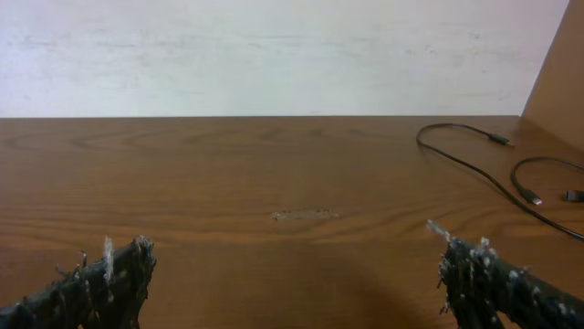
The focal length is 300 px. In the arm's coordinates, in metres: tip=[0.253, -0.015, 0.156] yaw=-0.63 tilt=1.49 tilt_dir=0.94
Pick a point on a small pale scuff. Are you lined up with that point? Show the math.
Small pale scuff: pixel (306, 217)
Where the gripper would land, going straight down: below the picture
Error right in the picture ~ 0.017 m
Error up in the picture ~ 0.216 m
Picture right, in the arm's axes = (cos(yaw), sin(yaw)) = (cos(-0.63), sin(-0.63)) = (0.808, -0.589)
Picture up, in the arm's axes = (-sin(yaw), cos(yaw)) = (0.589, 0.808)
Move = error right * picture right + error up * picture up = 0.017 * (0.808, -0.589) + 0.216 * (0.589, 0.808) = (0.141, 0.165) m
New position = tip + move = (0.253, -0.015) + (0.141, 0.165) = (0.394, 0.150) m
Distance to move = sqrt(0.141**2 + 0.165**2) = 0.217 m
Lined up (within 0.02 m)? 0.217 >= 0.02, so no
